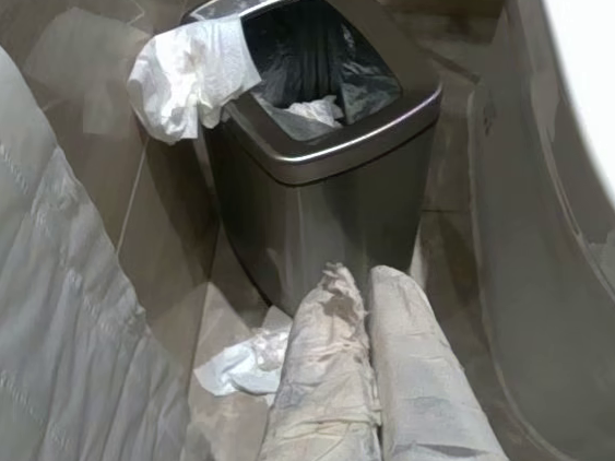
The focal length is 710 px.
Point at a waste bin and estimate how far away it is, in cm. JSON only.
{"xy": [314, 184], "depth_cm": 60.9}
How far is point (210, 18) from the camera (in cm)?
64.5
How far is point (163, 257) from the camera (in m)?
0.682
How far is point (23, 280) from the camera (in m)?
0.210
